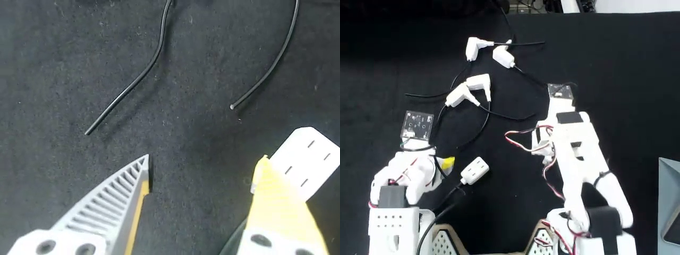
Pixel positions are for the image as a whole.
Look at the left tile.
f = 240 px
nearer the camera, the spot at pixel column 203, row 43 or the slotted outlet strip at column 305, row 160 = slotted outlet strip at column 305, row 160
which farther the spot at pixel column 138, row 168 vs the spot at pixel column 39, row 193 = spot at pixel column 39, row 193
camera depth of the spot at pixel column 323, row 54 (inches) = 7.0
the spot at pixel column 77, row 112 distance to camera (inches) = 7.4
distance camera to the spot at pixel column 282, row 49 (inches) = 7.1
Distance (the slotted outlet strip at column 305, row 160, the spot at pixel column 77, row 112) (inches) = 6.4
